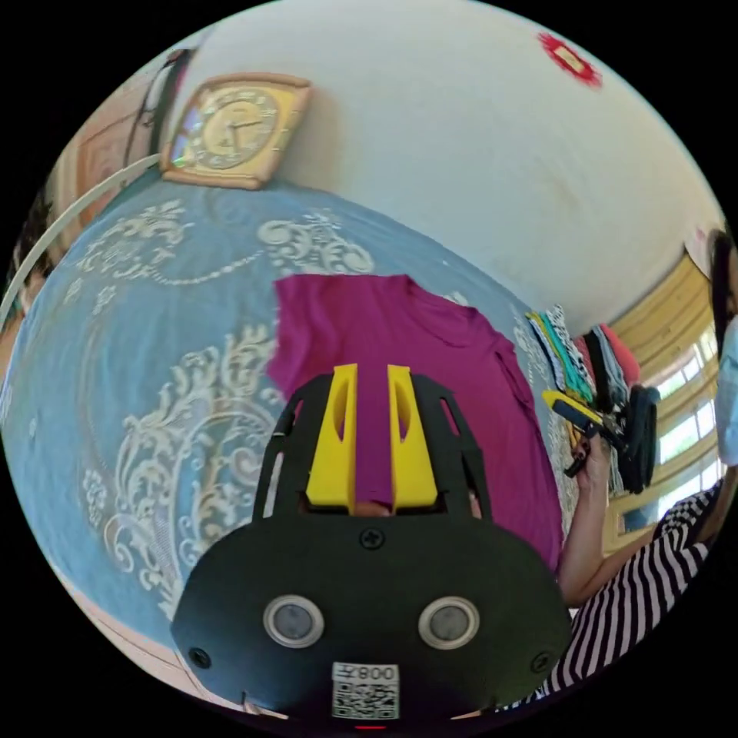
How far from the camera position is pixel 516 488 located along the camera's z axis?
31.5cm

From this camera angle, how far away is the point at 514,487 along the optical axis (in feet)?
1.03

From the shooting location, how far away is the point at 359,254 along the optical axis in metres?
0.41

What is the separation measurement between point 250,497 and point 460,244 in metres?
0.90

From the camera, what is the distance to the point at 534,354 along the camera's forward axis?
639mm

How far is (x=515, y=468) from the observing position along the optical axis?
33.6 centimetres

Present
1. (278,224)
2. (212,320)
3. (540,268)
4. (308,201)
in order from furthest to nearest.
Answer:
(540,268) → (308,201) → (278,224) → (212,320)

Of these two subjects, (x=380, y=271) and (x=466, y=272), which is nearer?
(x=380, y=271)

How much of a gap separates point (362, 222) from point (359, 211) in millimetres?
79

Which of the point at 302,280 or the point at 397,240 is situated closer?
the point at 302,280

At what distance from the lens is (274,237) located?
0.33 m

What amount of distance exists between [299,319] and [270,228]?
0.25 m

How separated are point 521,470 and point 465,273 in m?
0.60

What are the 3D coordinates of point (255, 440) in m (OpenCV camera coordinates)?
(-0.116, 0.064, 0.190)

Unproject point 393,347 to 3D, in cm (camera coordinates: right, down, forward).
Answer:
(3.3, -4.4, 32.8)

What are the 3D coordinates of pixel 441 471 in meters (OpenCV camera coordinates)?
(0.024, 0.033, 0.068)

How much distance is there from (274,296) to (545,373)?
2.766ft

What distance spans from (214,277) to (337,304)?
0.19 metres

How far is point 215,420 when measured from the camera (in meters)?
0.18

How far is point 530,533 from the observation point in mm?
277

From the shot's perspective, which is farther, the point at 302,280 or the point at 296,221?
the point at 296,221

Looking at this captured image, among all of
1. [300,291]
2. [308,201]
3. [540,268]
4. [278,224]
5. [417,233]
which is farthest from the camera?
[540,268]

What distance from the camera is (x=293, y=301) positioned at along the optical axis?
27.5 centimetres
